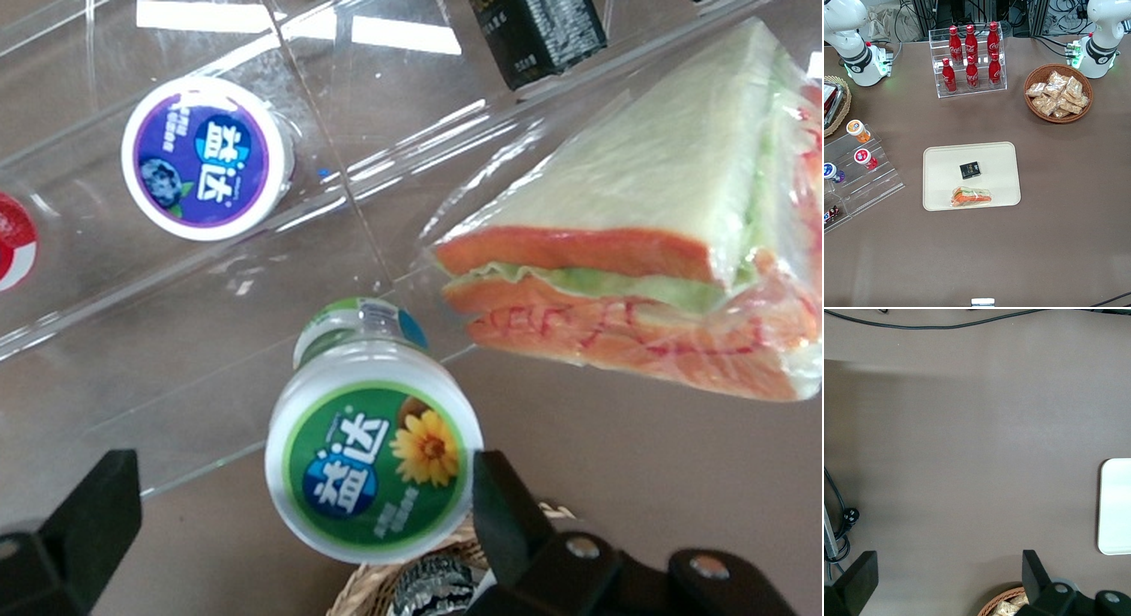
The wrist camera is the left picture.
Prompt: Please say whether the gum at pixel (373, 475) lies to the right of the robot's hand. Write 1 for yes and 0 for no.
Response: 1

